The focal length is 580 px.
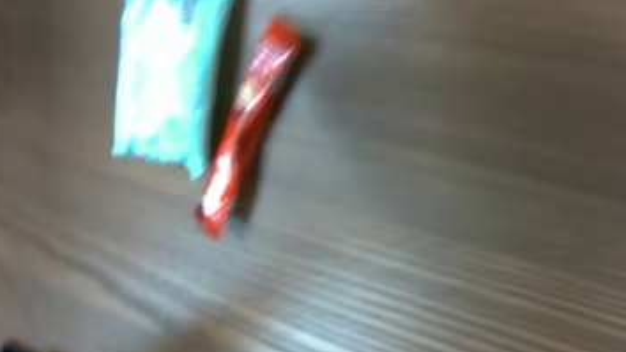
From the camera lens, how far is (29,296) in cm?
55.2

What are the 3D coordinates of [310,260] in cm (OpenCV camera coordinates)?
(-0.1, 5.8, 39.0)

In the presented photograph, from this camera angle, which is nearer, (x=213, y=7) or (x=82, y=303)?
(x=213, y=7)

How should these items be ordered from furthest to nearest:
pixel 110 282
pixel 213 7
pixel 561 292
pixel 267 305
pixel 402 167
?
pixel 110 282 > pixel 267 305 > pixel 213 7 > pixel 402 167 > pixel 561 292

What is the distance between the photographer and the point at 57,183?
1.669ft

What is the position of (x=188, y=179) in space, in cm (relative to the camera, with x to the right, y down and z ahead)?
(-9.2, 0.3, 43.3)

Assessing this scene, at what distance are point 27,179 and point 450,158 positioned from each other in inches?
15.23

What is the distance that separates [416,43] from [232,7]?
134 mm

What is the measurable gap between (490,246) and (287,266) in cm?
14.3

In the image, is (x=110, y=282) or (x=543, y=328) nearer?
(x=543, y=328)

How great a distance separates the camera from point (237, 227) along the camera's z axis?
0.417 meters

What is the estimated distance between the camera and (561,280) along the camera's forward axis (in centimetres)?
30.8

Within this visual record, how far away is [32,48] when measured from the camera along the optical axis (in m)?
0.500

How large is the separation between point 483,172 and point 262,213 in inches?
6.22

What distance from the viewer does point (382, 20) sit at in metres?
0.342

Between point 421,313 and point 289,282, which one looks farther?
point 289,282

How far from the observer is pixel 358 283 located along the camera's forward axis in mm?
373

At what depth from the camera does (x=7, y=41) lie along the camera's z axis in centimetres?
51.4

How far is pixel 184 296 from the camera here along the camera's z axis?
1.482ft

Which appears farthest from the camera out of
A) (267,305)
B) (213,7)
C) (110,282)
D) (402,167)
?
(110,282)

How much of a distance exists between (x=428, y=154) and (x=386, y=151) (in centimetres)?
2.7

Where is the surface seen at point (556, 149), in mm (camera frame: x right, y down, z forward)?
(131, -14, 302)

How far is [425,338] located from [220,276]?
0.162 m
